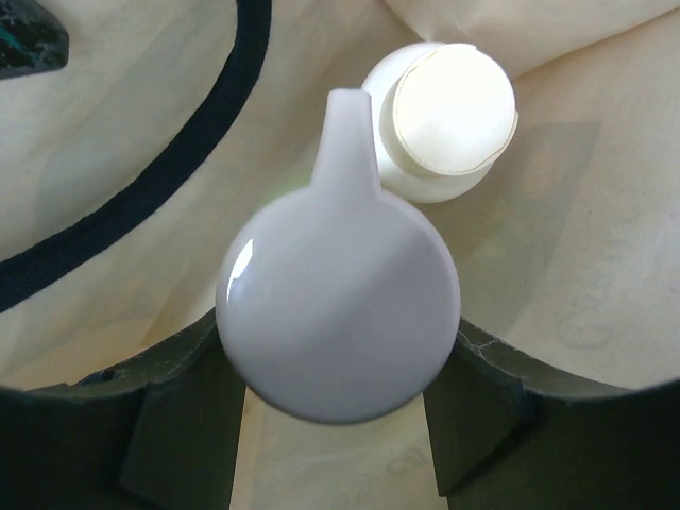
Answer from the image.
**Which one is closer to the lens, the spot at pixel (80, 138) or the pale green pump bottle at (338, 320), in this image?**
the pale green pump bottle at (338, 320)

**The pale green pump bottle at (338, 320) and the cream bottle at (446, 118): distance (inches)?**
approximately 3.9 in

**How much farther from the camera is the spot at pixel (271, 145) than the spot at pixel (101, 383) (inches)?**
approximately 7.8 in

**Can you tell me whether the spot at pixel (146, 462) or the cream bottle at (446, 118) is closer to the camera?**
the spot at pixel (146, 462)

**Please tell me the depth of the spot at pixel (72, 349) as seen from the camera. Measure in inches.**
approximately 8.5 in

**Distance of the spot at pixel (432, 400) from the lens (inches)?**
approximately 4.7 in

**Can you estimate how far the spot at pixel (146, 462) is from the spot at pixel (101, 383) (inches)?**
approximately 0.6 in

